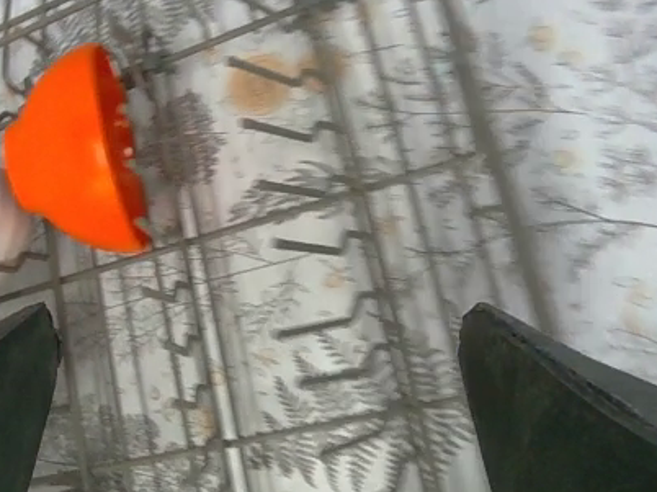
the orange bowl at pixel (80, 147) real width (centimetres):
6.7
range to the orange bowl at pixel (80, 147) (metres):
0.331
